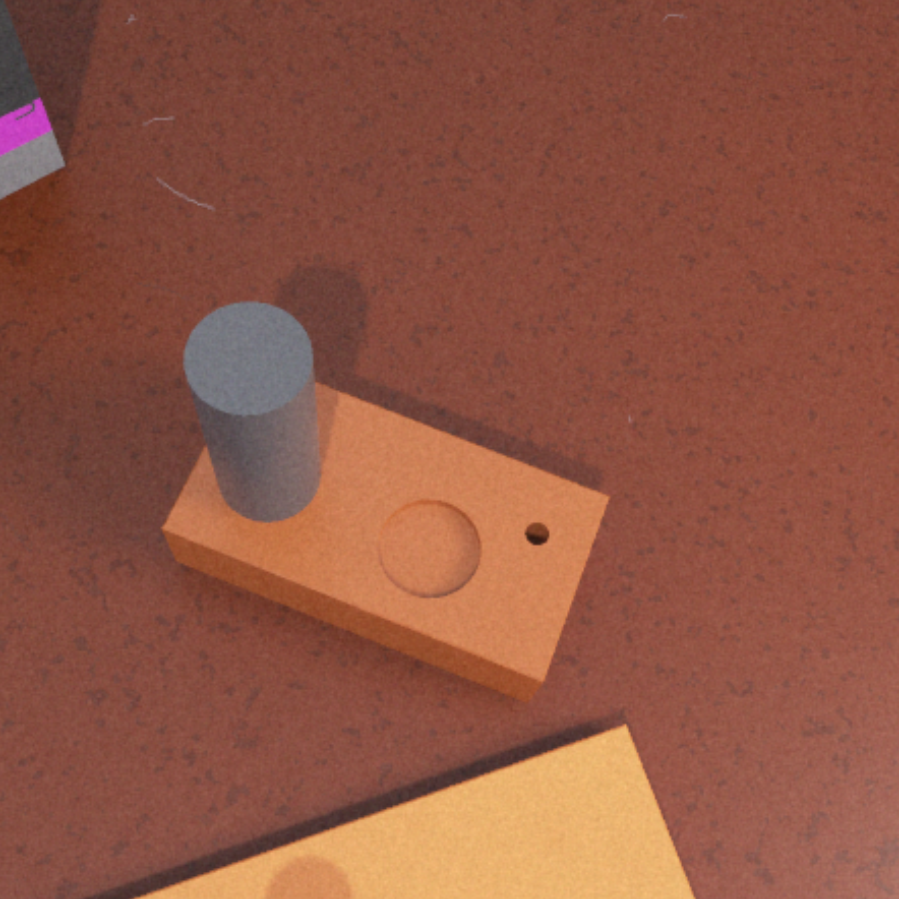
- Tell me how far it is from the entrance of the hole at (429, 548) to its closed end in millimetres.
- 3 mm
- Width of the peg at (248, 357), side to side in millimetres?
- 26 mm
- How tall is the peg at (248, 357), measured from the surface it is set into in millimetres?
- 64 mm
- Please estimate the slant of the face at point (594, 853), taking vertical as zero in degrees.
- 90°
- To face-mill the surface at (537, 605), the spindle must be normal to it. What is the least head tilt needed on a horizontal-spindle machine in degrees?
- 90°
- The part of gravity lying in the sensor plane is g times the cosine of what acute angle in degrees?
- 67°
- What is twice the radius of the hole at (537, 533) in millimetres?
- 6 mm
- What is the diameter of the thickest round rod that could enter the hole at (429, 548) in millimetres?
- 26 mm
